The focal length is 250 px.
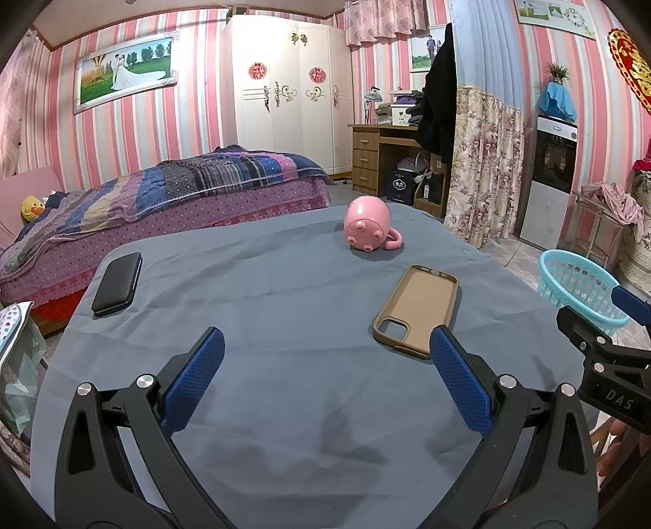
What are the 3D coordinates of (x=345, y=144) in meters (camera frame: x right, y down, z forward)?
(0.260, -1.489, 3.040)

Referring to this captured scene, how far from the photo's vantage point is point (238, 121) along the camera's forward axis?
85.93 inches

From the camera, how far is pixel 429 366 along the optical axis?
8.16 inches

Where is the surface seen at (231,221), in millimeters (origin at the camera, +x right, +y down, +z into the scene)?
(-459, -185, 1167)

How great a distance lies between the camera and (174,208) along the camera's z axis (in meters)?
0.974

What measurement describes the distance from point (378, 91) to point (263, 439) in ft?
9.354

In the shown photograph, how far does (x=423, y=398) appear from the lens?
179 millimetres

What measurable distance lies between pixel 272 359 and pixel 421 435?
0.152 m

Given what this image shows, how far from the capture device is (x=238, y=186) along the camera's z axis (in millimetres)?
1124

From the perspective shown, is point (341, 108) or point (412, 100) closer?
point (412, 100)

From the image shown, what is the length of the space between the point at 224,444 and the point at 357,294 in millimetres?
226

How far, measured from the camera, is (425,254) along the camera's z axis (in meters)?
0.388

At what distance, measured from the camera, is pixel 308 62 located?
7.488 ft

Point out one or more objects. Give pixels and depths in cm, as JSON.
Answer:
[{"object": "wooden desk", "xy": [378, 150], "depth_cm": 224.4}, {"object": "black flat case", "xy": [118, 283], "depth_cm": 30.3}, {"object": "pink mug", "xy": [368, 226], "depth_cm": 37.8}, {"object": "white wardrobe", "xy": [284, 94], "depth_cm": 232.1}, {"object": "tan phone case", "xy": [416, 309], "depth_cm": 27.7}, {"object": "bed", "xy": [162, 195], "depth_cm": 95.8}]

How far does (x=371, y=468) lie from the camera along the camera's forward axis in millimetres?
130

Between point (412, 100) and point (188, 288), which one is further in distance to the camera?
point (412, 100)

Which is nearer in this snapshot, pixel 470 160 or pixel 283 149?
pixel 470 160

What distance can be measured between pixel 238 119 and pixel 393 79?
1796 mm
